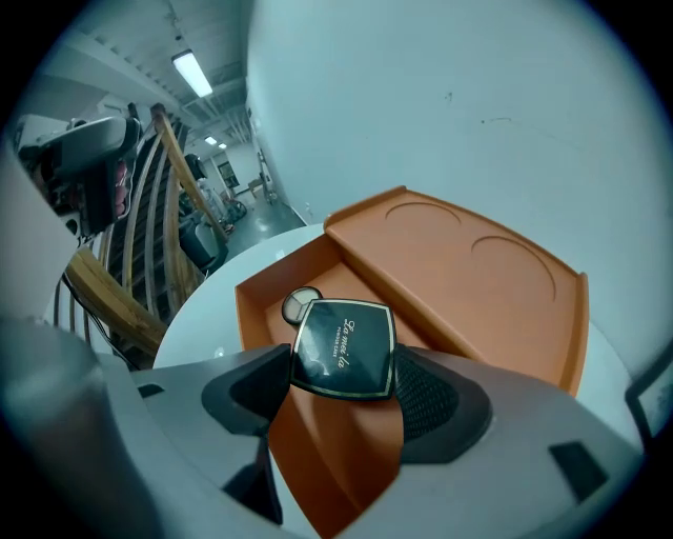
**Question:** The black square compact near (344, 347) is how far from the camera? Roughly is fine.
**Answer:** 9 centimetres.

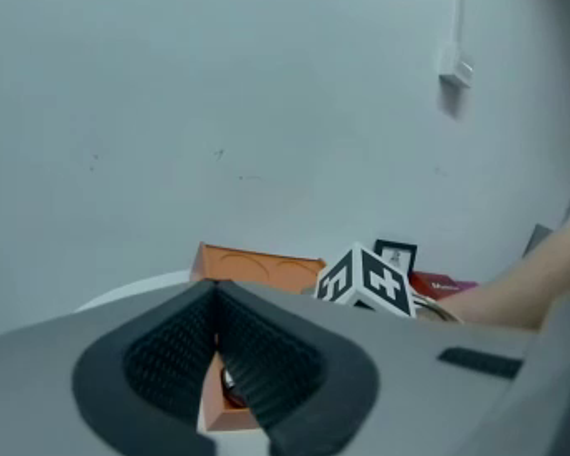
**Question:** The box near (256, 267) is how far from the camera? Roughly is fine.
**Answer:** 43 centimetres.

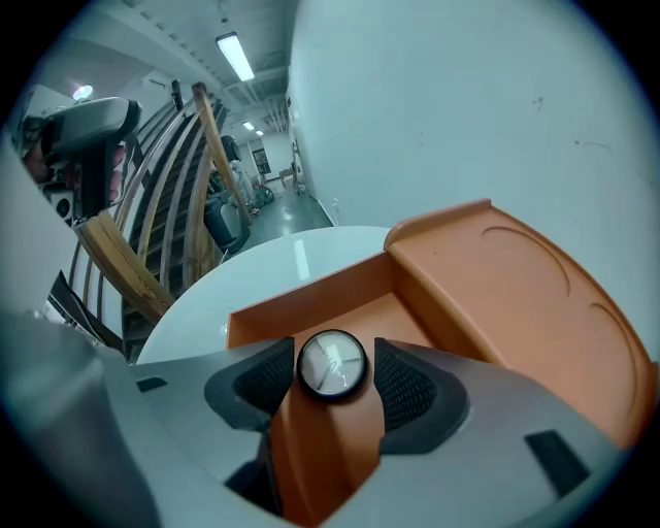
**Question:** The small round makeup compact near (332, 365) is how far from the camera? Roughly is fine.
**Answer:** 9 centimetres.

